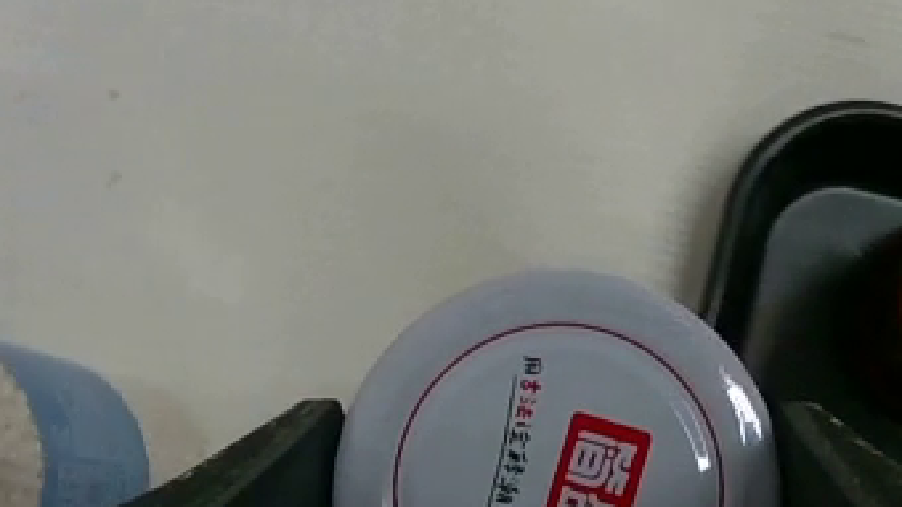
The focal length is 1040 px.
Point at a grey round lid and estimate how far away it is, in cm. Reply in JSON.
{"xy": [553, 484], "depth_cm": 13.6}
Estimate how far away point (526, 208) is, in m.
0.286
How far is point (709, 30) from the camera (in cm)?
29.8
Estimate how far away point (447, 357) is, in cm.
14.0
